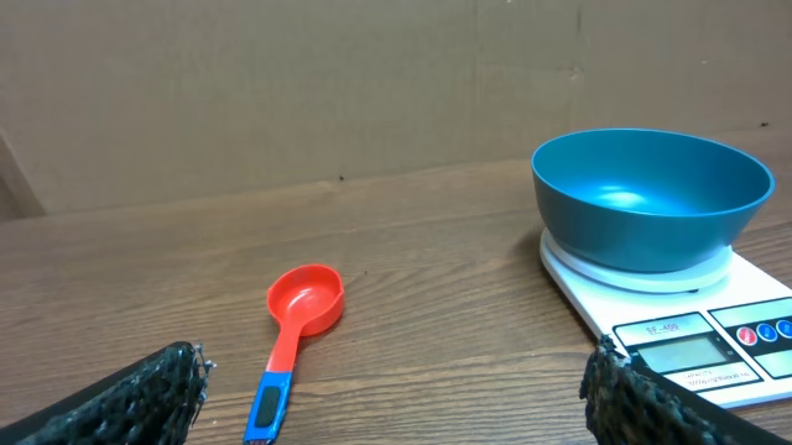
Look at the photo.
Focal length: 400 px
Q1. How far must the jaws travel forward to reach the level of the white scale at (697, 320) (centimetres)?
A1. 15.3

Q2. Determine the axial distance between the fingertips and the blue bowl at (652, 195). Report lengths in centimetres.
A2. 28.6

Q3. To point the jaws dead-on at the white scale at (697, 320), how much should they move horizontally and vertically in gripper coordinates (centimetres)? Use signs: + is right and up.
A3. (+21.3, -11.4)

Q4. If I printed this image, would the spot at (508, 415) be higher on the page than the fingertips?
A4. no

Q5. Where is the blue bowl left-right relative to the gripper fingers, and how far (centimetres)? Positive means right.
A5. +24.5

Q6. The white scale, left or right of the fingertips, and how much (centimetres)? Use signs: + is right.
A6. +21.3

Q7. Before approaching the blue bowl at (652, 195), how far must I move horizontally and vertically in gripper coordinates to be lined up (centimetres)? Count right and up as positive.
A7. (+24.5, -7.3)

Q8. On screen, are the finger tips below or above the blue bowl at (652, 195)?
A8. below

